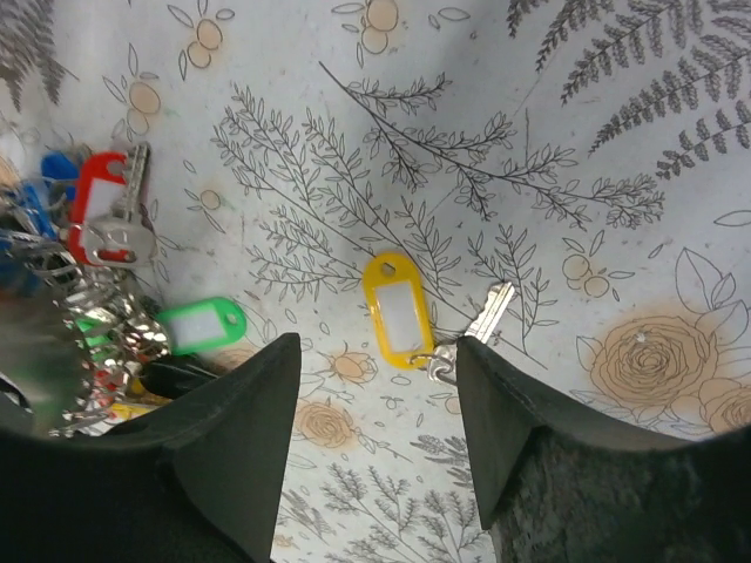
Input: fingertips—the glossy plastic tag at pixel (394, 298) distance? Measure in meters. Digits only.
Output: 0.035
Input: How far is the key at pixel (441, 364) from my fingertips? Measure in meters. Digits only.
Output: 0.049
